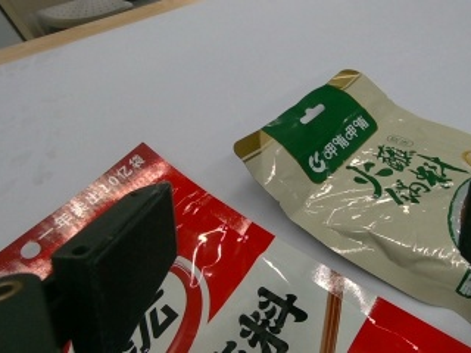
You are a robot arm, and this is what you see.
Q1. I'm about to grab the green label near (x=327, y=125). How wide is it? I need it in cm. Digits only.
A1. 4.8

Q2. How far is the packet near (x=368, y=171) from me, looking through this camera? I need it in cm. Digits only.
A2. 19.1

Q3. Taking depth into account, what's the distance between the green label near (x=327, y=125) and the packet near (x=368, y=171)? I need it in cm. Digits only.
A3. 4.0

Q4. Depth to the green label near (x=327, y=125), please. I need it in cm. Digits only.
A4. 20.5

